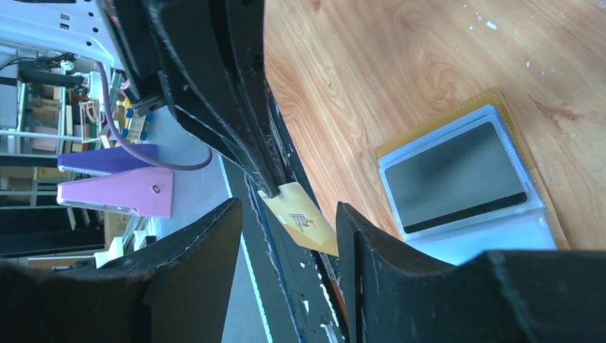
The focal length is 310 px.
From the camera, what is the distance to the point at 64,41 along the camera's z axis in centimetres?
36.0

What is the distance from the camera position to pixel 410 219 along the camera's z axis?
23.3 centimetres

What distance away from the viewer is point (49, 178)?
4.18m

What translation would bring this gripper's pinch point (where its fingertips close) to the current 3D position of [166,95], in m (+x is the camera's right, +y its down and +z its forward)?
(-0.071, -0.061, 0.026)

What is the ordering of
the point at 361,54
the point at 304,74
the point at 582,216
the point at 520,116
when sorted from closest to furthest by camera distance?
1. the point at 582,216
2. the point at 520,116
3. the point at 361,54
4. the point at 304,74

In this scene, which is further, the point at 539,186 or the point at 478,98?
the point at 478,98

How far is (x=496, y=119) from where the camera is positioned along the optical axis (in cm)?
19.2

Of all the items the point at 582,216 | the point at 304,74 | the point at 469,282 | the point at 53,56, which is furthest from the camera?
the point at 53,56

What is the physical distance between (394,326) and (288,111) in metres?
0.33

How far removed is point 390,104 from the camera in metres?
0.27

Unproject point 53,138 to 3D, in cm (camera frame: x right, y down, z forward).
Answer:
(-320.2, -40.0, 394.0)

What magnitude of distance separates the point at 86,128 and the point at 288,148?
4.71 metres

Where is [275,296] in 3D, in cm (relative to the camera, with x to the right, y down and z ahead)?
(-3.0, 15.4, 37.4)

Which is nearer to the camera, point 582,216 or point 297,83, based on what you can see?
point 582,216

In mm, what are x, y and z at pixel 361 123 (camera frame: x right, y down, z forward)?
(58, -43, 289)

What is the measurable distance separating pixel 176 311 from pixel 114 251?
104.4 centimetres

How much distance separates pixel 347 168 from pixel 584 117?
17.4cm

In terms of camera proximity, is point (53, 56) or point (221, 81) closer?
point (221, 81)

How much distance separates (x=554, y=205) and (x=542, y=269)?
0.620 ft

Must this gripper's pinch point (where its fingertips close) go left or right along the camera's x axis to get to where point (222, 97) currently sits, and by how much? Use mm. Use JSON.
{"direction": "left", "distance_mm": 32}

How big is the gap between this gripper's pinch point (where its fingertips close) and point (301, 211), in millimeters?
34

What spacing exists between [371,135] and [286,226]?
0.420ft

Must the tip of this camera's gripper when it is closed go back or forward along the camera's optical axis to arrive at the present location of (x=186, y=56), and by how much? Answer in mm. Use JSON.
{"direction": "back", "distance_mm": 21}

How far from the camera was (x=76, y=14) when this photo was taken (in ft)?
1.20

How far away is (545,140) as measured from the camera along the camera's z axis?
18.1 centimetres

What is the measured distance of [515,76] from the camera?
7.66 inches

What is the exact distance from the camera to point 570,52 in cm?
17.5
